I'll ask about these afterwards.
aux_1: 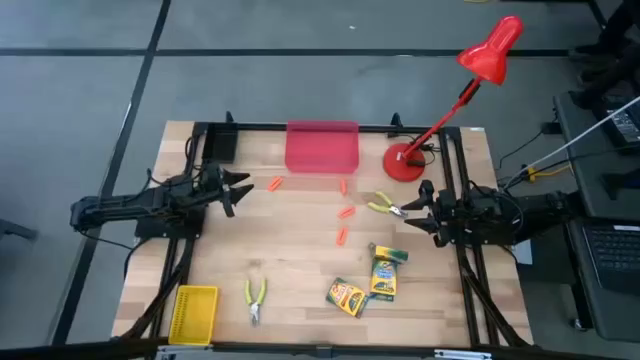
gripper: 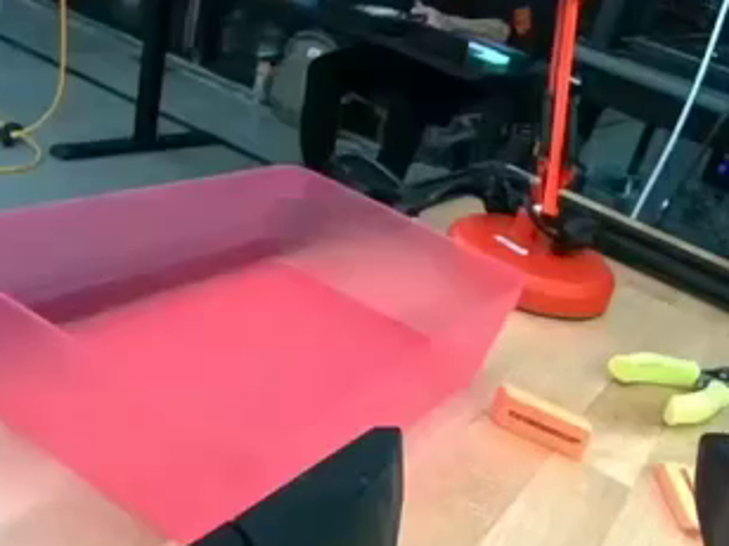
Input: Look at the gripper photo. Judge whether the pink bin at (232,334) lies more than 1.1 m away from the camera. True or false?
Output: false
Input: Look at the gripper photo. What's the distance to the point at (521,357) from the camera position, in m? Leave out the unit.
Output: 0.510
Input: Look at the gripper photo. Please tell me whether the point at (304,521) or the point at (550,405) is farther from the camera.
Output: point at (550,405)
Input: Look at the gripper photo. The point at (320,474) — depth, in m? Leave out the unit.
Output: 0.088
